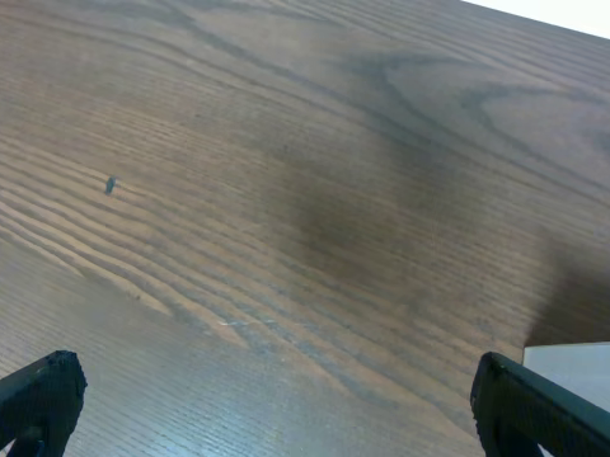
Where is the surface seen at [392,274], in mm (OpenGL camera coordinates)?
(62, -34, -305)

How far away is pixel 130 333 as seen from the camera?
0.285 metres

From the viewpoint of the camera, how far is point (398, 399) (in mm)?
279

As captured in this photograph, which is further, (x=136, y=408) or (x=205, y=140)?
(x=205, y=140)

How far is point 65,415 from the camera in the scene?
86mm

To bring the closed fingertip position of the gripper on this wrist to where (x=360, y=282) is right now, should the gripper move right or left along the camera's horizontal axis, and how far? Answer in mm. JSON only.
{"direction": "right", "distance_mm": 48}

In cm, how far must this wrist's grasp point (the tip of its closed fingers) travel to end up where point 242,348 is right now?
20.0

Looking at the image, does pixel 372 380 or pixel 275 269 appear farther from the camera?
pixel 275 269

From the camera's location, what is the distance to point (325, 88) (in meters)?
0.353

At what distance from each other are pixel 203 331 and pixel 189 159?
0.138 metres

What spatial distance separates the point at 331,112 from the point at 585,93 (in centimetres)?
21.0

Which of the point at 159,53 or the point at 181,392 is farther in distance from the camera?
the point at 159,53

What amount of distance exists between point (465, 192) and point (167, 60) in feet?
0.905

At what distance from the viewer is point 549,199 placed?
0.327 meters

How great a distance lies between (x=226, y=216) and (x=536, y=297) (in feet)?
0.759

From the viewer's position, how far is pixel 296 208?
0.318 m

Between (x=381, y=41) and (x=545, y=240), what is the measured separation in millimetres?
212

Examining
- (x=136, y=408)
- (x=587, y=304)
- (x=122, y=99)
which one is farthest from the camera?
(x=122, y=99)

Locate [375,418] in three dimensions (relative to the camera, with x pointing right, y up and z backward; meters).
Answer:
(0.046, -0.125, -0.275)

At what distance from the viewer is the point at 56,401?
0.082 metres

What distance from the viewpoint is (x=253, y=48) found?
0.364 metres

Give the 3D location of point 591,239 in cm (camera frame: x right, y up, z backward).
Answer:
(21.0, -0.8, -31.9)

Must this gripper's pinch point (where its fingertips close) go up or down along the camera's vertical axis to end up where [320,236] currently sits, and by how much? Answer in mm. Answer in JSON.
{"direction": "up", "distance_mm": 28}

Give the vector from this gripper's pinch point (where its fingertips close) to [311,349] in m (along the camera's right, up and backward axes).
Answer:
(0.013, -0.050, -0.192)

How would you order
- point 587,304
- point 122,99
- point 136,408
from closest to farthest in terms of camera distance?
point 136,408
point 587,304
point 122,99

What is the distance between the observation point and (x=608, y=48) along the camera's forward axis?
37.1 centimetres

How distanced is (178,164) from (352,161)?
0.140m
